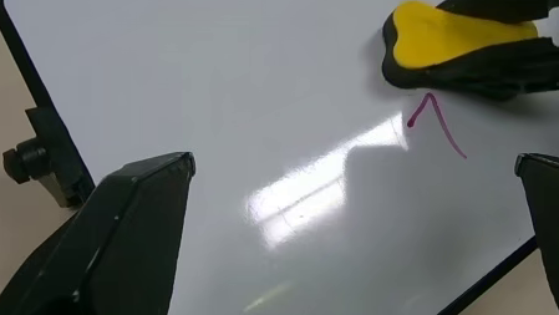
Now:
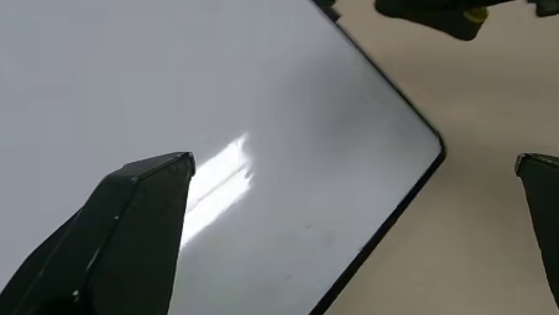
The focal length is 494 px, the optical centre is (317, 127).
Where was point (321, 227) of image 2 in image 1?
hidden
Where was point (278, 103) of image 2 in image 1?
hidden
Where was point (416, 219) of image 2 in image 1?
out of view
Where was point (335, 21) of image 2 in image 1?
out of view
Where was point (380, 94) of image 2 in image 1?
out of view
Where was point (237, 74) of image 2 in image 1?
hidden
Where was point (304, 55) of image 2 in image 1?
hidden
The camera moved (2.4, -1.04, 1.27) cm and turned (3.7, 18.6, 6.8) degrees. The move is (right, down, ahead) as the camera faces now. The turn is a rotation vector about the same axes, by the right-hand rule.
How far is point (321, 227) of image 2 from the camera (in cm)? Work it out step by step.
In image 1: hidden, so can't triangulate
Depth by eye ≈ 24.5 cm
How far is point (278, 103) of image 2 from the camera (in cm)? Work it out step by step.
In image 1: hidden, so can't triangulate
Depth by eye ≈ 26.9 cm
